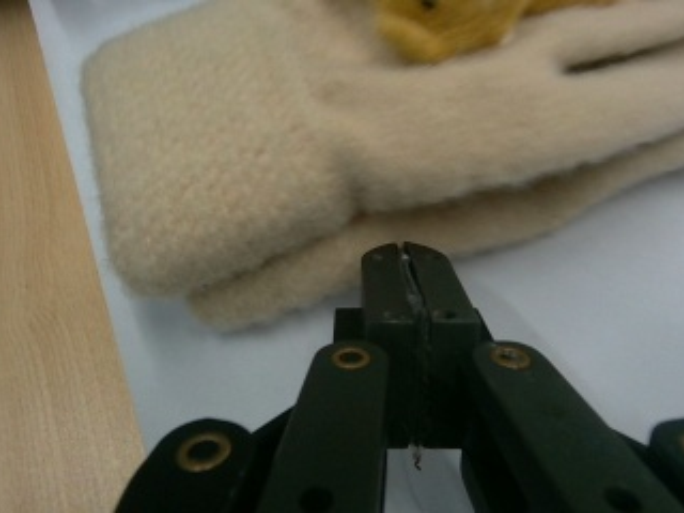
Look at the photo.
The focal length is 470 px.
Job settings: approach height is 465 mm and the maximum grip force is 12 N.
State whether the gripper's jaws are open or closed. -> Closed
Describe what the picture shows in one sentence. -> A pair of fuzzy cream gloves with a mustard-yellow piece on top lies on a white surface beside a wood-grain area, with a black gripper in the foreground.
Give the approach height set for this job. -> The approach height is set to 465 mm.
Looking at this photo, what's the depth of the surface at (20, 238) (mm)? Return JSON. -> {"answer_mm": 172}
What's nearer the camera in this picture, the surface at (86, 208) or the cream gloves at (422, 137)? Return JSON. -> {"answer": "cream gloves at (422, 137)"}
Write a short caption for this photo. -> A black gripper in front of cream knitted gloves on a white surface.
